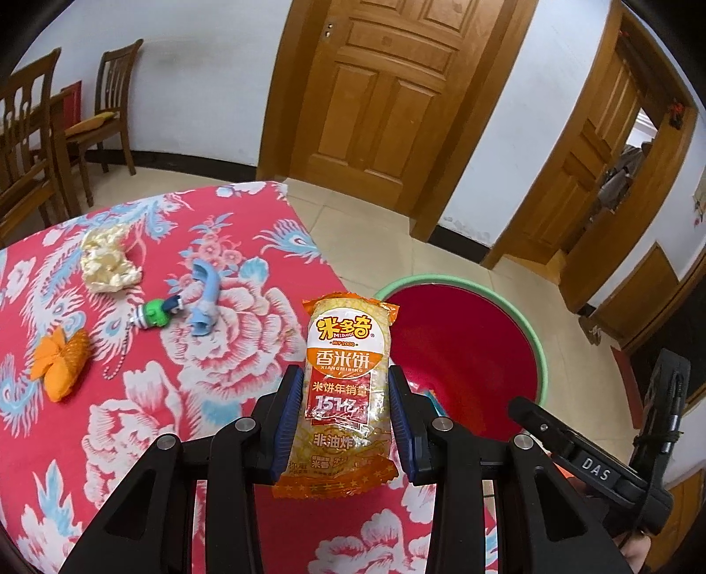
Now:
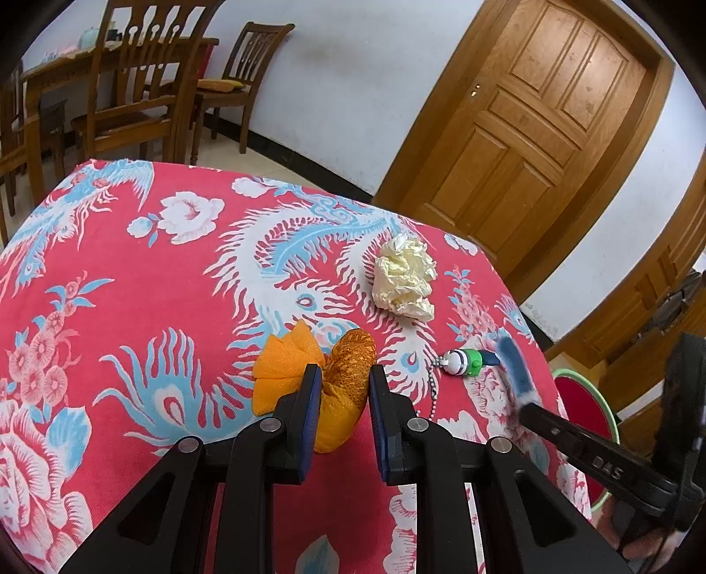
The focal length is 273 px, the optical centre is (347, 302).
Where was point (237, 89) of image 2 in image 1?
[108, 120]
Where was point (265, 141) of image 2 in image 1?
[152, 154]
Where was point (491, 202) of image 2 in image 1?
[377, 131]
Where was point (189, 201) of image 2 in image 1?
[19, 269]
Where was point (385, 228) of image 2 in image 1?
[142, 216]
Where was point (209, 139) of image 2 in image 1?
[102, 173]
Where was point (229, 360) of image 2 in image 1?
[24, 362]
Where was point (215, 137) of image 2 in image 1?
[107, 170]
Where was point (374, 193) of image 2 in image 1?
[256, 164]
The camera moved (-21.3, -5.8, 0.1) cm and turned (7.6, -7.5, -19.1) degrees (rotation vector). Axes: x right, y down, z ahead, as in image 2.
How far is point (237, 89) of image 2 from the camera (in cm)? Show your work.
In image 1: (108, 120)
Lens distortion: too large to triangulate
Depth by eye ≈ 113.7 cm
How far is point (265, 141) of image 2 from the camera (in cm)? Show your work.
In image 1: (152, 154)
Lens distortion: too large to triangulate
Depth by eye ≈ 148.6 cm
